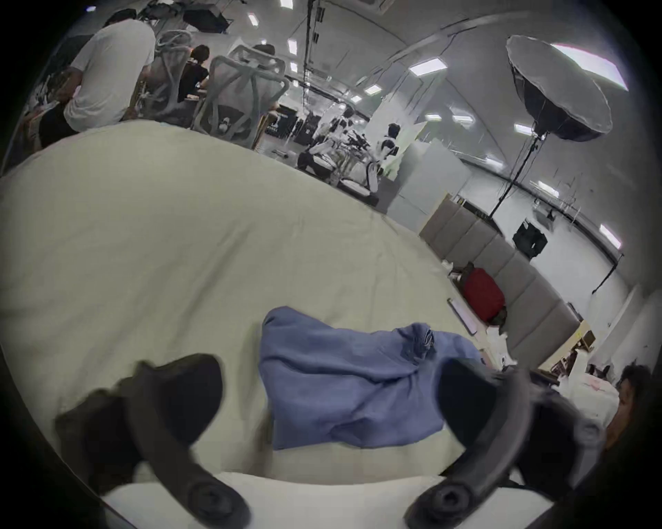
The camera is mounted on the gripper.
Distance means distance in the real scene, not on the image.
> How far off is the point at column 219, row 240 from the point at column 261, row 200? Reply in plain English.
The distance is about 20.7 centimetres.
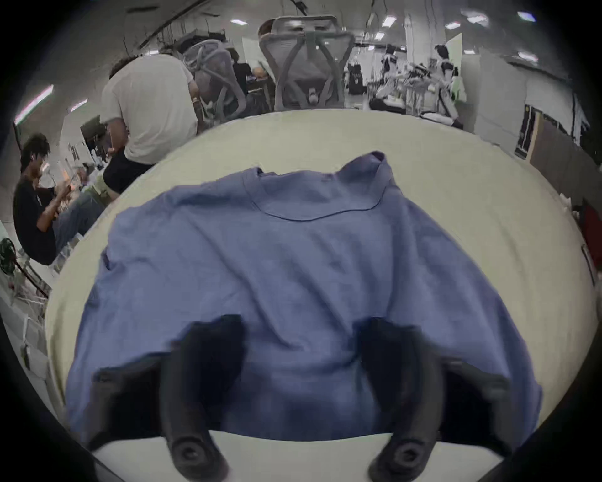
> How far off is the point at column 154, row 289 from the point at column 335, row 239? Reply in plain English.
The distance is about 18.1 centimetres.
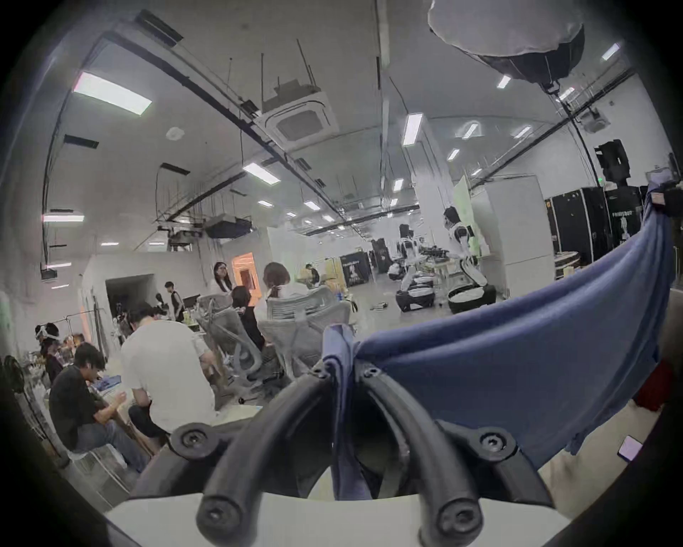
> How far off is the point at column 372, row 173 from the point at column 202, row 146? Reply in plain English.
The distance is about 566.0 centimetres.
